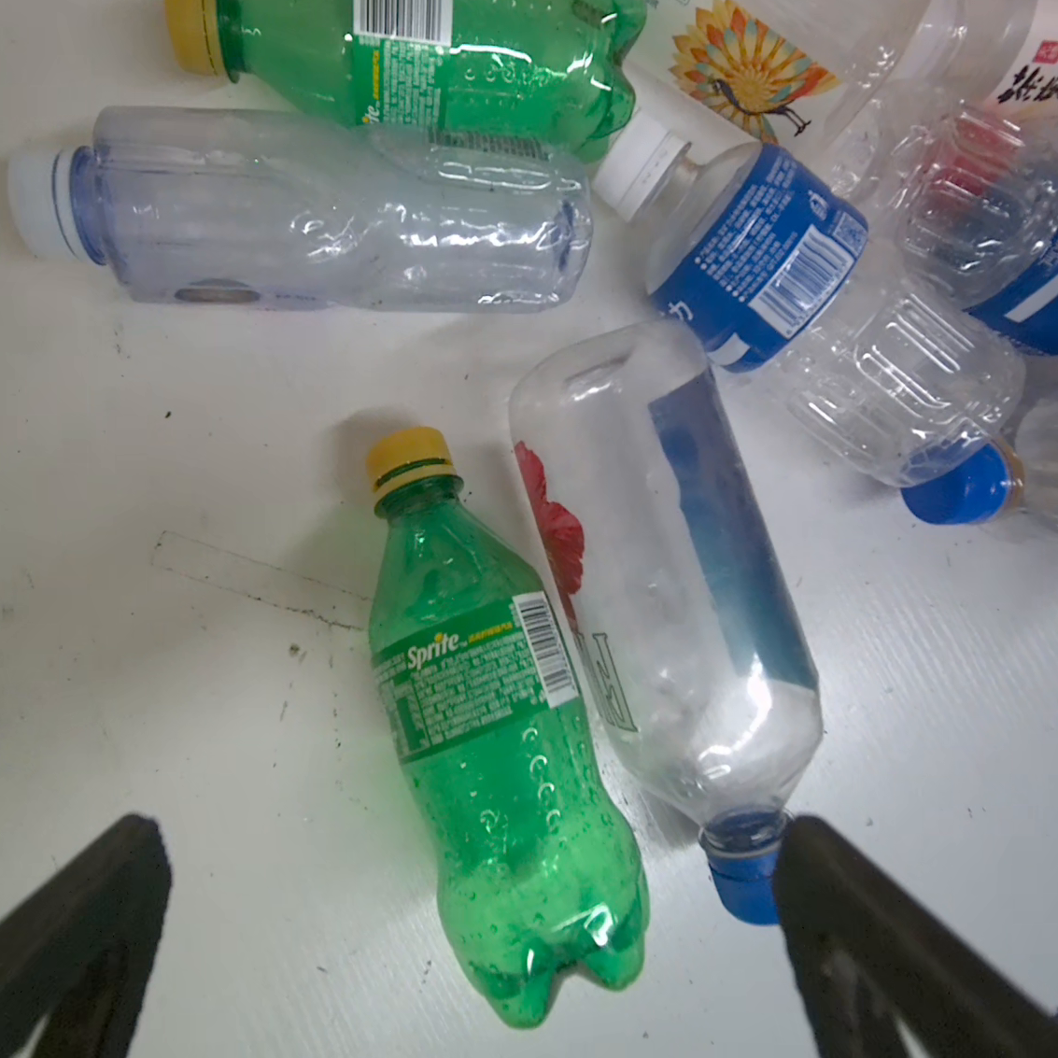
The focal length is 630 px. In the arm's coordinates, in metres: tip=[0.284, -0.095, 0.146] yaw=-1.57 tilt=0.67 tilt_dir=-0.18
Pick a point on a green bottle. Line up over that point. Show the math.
Green bottle: at (490, 762)
Going straight down, the gripper lands at: (426, 753)
Offset right in the picture ≈ 0.017 m
Offset up in the picture ≈ -0.001 m
Picture right, in the arm's axes = (cos(yaw), sin(yaw)) = (cos(-1.57), sin(-1.57)) = (0.001, -1.000)
Picture up, in the arm's axes = (-sin(yaw), cos(yaw)) = (1.000, 0.001)
Move = offset right * picture right + offset up * picture up = 0.017 * (0.001, -1.000) + (-0.001) * (1.000, 0.001) = (-0.001, -0.017) m
Target = tip + move = (0.284, -0.095) + (-0.001, -0.017) = (0.283, -0.112) m
Distance to move = sqrt((-0.001)^2 + (-0.017)^2) = 0.017 m
Lined up before moving (within 0.02 m)? 0.017 < 0.02, so yes
